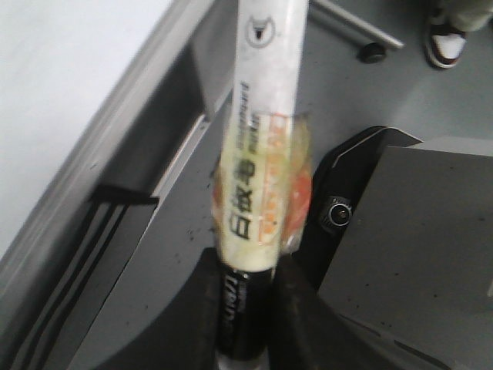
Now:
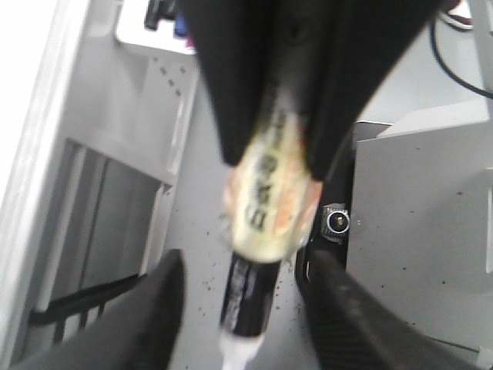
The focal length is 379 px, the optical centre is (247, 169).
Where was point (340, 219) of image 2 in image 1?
[342, 212]
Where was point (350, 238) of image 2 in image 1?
[346, 233]
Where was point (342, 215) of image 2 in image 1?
[345, 209]
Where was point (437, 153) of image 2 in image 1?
[468, 177]
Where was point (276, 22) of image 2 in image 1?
moved
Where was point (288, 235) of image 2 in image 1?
moved
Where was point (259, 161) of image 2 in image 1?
moved
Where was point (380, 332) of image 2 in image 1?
on the gripper
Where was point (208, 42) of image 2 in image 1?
moved
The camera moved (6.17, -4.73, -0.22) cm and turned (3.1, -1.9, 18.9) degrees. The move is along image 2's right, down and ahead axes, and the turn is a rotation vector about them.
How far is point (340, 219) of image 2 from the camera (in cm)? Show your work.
In image 1: (342, 212)
Lens distortion: small
With the camera's turn undone = (342, 212) rotated by (-3.1, 1.9, -18.9) degrees = (368, 197)
Parallax in x = 368 - 340 = 28 px
Pixels from centre = 368 - 247 = 121 px
Depth = (focal length * move right - pixels from centre * move ahead) / parallax = (379 * 6.17 - 121 * (-0.22)) / 28 = (2338.43 - (-26.62)) / 28 = 2365.05 / 28 = 84.5 cm
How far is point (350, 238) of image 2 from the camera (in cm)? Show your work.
In image 1: (346, 233)
Lens distortion: small
With the camera's turn undone = (346, 233) rotated by (-3.1, 1.9, -18.9) degrees = (379, 216)
Parallax in x = 379 - 350 = 29 px
Pixels from centre = 379 - 247 = 132 px
Depth = (focal length * move right - pixels from centre * move ahead) / parallax = (379 * 6.17 - 132 * (-0.22)) / 29 = (2338.43 - (-29.04)) / 29 = 2367.47 / 29 = 81.6 cm
